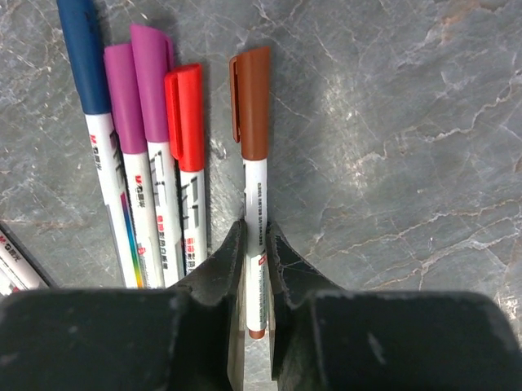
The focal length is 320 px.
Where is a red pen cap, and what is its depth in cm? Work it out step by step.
Pixel: (183, 81)
Edge pixels: (183, 66), (186, 171)
Span in pixels = √((186 - 183)² + (171 - 66)²) = 105 px
True span ≈ 4.0 cm
Distance from the camera = focal length × true span / span in pixels = 320 × 4.0 / 105 = 12.2 cm
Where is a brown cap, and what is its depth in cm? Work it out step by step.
Pixel: (250, 65)
Edge pixels: (249, 50), (249, 160)
Span in pixels = 160 - 50 = 110 px
True span ≈ 4.0 cm
Distance from the camera = focal length × true span / span in pixels = 320 × 4.0 / 110 = 11.6 cm
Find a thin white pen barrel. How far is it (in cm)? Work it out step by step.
Pixel: (192, 181)
Edge pixels: (183, 222), (206, 221)
Span in pixels = √((206 - 183)² + (222 - 221)²) = 23 px
True span ≈ 1.0 cm
Distance from the camera = focal length × true span / span in pixels = 320 × 1.0 / 23 = 13.9 cm
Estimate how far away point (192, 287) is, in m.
0.08
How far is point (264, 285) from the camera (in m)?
0.16
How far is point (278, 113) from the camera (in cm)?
13.0
